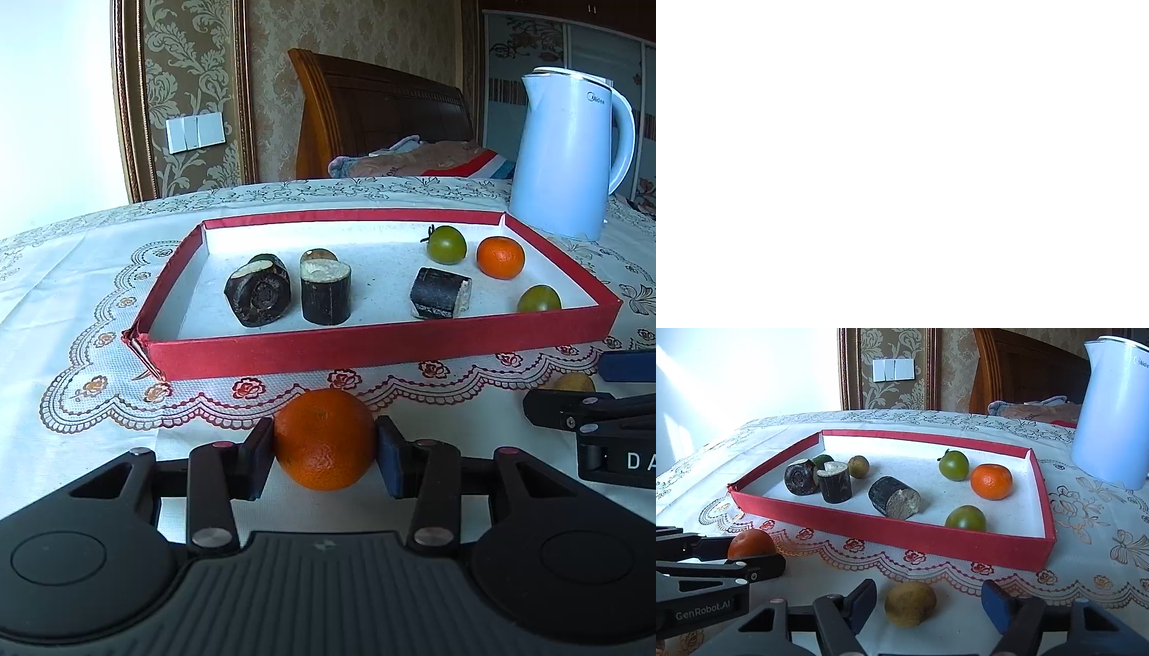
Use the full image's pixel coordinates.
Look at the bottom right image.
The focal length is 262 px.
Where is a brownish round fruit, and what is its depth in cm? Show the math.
Position in the image: (911, 603)
Opposite edges: (884, 607), (937, 601)
Span in pixels = √((937 − 884)² + (607 − 601)²) = 53 px
Actual span ≈ 3.1 cm
Depth = focal length × actual span / span in pixels = 262 × 3.1 / 53 = 15.3 cm
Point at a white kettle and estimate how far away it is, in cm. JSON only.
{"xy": [1125, 415], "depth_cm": 27.7}
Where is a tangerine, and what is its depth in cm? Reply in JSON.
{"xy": [991, 481], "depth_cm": 25.1}
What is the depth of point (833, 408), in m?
0.858
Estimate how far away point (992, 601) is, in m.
0.114
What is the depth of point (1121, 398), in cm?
27.0
